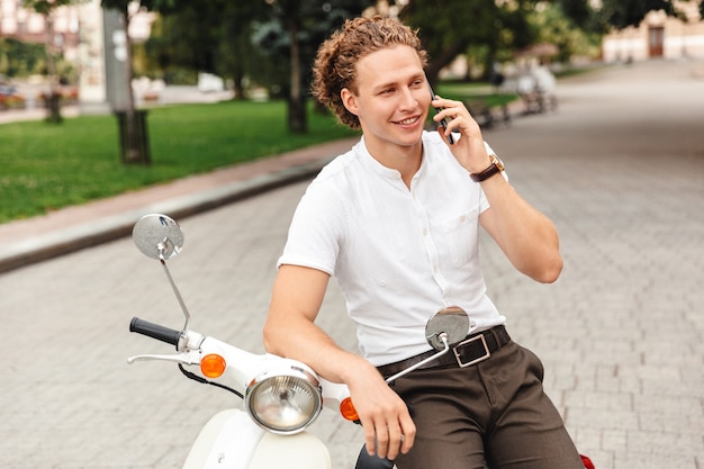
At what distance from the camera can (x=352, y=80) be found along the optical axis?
8.41ft

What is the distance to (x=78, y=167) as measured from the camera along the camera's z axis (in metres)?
17.0

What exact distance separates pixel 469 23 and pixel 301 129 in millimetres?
6069

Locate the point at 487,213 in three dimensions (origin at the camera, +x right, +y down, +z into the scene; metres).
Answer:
(0.33, -0.05, 2.66)

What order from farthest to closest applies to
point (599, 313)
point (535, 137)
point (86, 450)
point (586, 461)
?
point (535, 137), point (599, 313), point (86, 450), point (586, 461)

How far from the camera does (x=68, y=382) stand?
5.61 meters

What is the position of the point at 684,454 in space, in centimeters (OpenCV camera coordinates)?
(132, 88, 430)

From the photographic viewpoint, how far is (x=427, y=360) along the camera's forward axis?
2.14 metres

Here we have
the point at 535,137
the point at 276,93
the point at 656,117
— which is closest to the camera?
the point at 535,137

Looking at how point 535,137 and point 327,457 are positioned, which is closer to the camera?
point 327,457

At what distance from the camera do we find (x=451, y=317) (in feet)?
6.82

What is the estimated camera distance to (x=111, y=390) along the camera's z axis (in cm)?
544

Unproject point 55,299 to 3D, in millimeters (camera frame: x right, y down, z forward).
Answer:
(-2122, 467, 7750)

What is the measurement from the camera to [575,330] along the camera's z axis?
20.7ft

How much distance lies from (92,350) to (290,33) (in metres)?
20.9

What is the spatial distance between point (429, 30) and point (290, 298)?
1114 inches

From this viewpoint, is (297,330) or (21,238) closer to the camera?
(297,330)

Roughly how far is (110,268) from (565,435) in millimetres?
6940

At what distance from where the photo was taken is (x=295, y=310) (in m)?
2.41

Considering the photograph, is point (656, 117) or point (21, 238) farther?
point (656, 117)

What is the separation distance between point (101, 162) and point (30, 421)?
43.1 feet

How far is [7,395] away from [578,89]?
4852 centimetres

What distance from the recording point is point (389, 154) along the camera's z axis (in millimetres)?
2633
